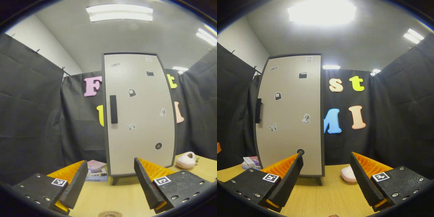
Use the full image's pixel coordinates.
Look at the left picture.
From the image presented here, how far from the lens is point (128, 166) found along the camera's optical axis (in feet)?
1.320

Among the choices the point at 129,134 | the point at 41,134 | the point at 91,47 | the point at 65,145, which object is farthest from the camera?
the point at 91,47

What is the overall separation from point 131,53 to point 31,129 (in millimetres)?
1103

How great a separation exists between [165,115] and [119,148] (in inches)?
11.67

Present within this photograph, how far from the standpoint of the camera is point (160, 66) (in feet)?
1.549

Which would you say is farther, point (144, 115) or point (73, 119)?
point (73, 119)

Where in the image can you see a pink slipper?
(186, 159)

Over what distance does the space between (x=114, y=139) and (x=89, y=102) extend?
0.814m

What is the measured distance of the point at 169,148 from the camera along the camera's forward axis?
39.4 centimetres

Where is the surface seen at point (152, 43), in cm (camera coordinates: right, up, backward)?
(112.3, 189.4, -174.2)

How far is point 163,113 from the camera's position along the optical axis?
1.415 ft

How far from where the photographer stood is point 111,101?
441mm

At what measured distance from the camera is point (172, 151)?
1.264 feet

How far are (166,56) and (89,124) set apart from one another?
115.62 inches

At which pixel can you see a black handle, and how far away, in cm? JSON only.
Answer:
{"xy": [113, 109], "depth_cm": 43.4}

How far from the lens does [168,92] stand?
44.6 cm

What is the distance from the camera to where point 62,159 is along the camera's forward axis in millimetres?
929

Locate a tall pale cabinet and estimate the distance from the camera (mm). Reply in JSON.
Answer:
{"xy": [138, 114], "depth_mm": 436}

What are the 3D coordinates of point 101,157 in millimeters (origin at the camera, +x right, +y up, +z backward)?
(-72, -596, -911)

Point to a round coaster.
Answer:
[109, 213]

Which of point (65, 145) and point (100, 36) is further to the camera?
point (100, 36)
